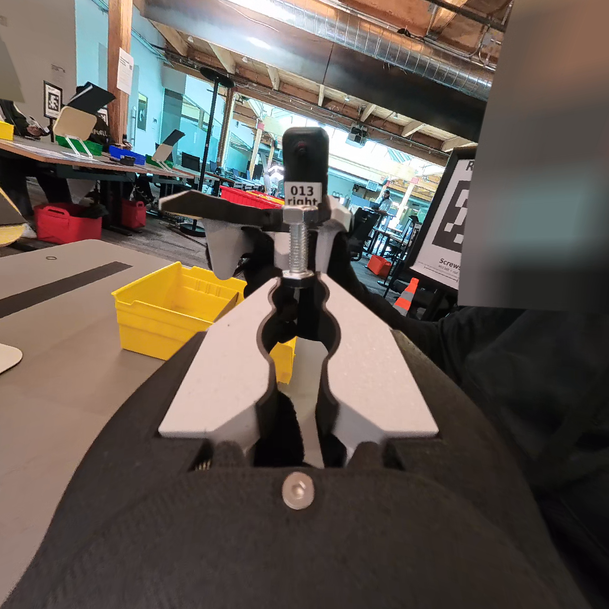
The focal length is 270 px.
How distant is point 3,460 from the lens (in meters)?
0.256

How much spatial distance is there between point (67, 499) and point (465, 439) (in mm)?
84

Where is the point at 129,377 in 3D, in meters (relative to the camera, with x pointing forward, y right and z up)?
(0.390, -0.260, -0.108)

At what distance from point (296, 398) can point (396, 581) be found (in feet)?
1.438

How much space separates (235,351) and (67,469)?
322mm

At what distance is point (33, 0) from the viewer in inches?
153.38

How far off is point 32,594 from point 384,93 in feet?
15.525

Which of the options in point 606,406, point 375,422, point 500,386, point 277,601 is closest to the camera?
point 277,601

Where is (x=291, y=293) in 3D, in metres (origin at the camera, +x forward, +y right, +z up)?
(0.180, -0.009, 0.007)

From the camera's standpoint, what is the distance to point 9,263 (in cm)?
55.5

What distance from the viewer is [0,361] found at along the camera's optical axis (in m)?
0.344

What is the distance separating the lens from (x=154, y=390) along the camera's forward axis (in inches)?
2.83

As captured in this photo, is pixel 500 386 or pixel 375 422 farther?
pixel 500 386

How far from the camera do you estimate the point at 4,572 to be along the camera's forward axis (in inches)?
7.74

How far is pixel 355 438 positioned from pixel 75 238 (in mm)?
3018

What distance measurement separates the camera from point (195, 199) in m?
0.167

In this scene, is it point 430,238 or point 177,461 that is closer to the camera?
point 177,461

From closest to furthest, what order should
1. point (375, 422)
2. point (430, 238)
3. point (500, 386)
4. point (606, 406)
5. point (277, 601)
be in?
point (277, 601) < point (375, 422) < point (606, 406) < point (500, 386) < point (430, 238)

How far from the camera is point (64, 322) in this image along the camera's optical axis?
1.472ft

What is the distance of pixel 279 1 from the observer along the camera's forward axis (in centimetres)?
283.8

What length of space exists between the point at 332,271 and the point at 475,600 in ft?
0.740

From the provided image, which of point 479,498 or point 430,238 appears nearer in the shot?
point 479,498

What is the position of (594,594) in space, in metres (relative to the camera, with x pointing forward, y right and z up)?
(0.174, 0.186, -0.187)
